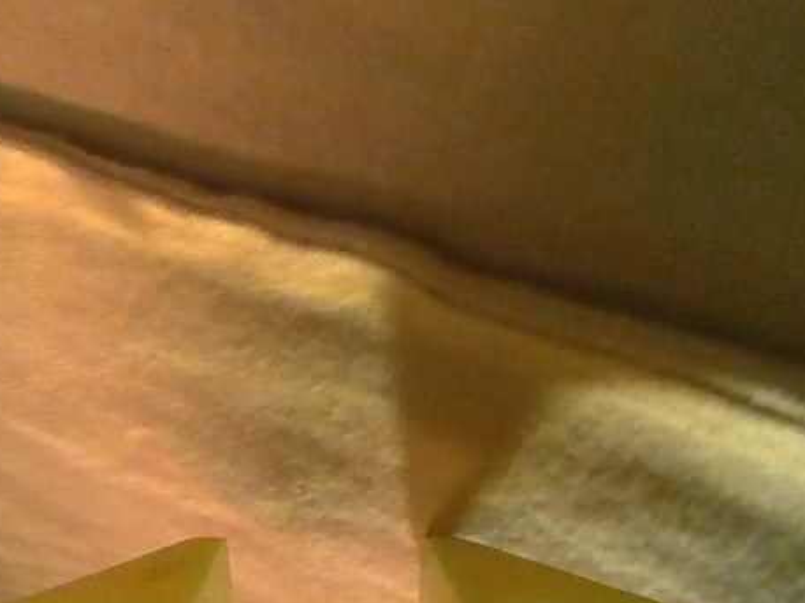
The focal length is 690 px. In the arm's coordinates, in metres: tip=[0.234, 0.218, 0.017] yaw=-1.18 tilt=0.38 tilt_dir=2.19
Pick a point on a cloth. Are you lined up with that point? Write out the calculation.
Cloth: at (39, 361)
Spot straight below the gripper: (340, 534)
Gap right in the picture ≈ -0.048 m
Gap up in the picture ≈ 0.019 m
Picture right, in the arm's axes = (cos(yaw), sin(yaw)) = (cos(-1.18), sin(-1.18)) = (0.381, -0.925)
Picture up, in the arm's axes = (-sin(yaw), cos(yaw)) = (0.925, 0.381)
Move = gap right * picture right + gap up * picture up = -0.048 * (0.381, -0.925) + 0.019 * (0.925, 0.381) = (-0.001, 0.052) m
New position = tip + move = (0.234, 0.218) + (-0.001, 0.052) = (0.233, 0.270) m
Length of the move = sqrt((-0.001)^2 + 0.052^2) = 0.052 m
Lined up (within 0.02 m)? 0.052 >= 0.02, so no
